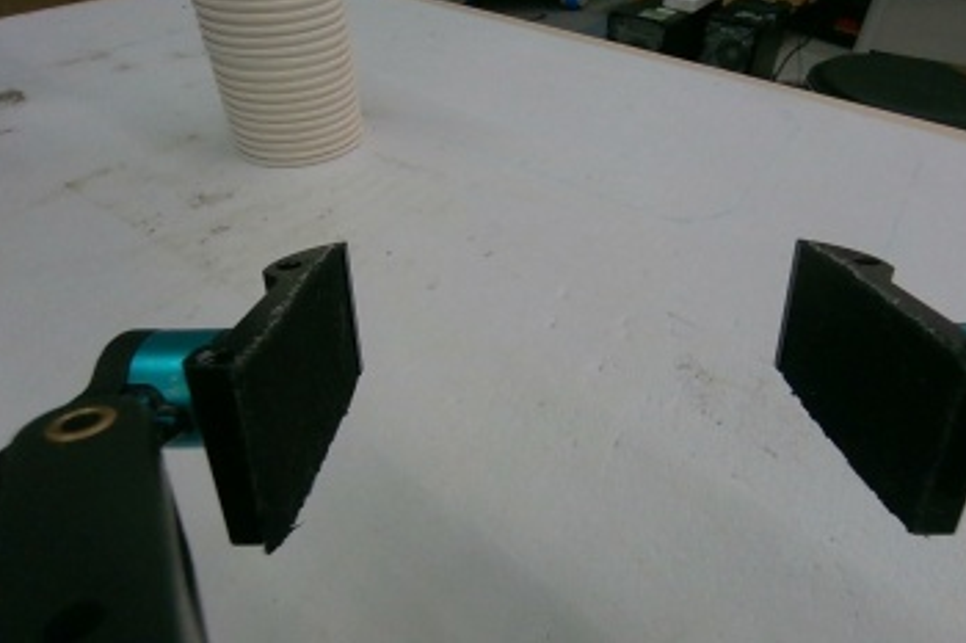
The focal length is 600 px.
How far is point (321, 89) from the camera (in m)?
0.310
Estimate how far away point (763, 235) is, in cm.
28.6
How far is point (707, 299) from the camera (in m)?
0.250
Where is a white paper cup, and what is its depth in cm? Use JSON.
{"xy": [271, 20], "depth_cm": 28.1}
